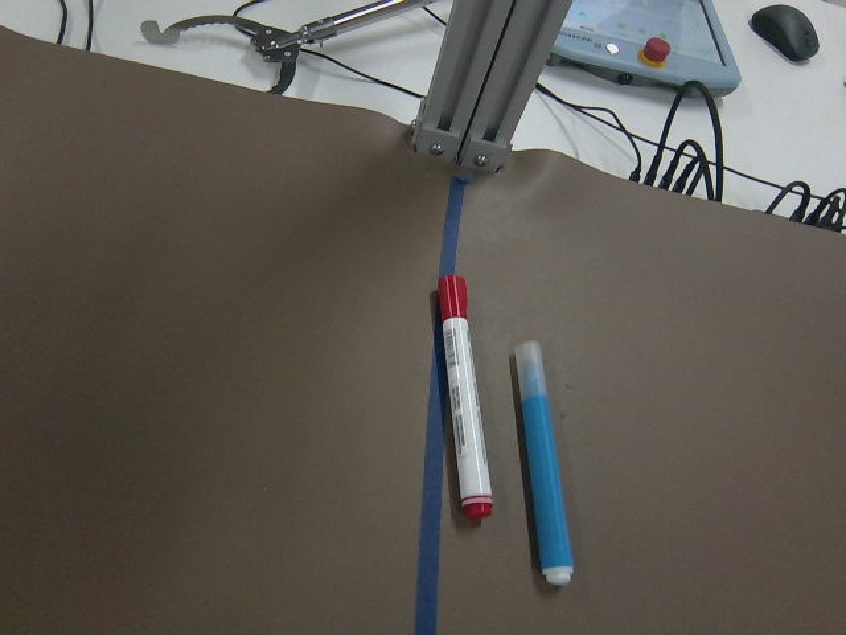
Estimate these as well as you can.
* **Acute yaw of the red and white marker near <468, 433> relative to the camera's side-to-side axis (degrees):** 86
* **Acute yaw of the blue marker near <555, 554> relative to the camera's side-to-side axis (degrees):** 88
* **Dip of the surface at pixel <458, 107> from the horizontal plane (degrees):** 89
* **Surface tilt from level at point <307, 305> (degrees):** 0
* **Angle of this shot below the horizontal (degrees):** 55
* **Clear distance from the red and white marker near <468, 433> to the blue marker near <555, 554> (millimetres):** 23
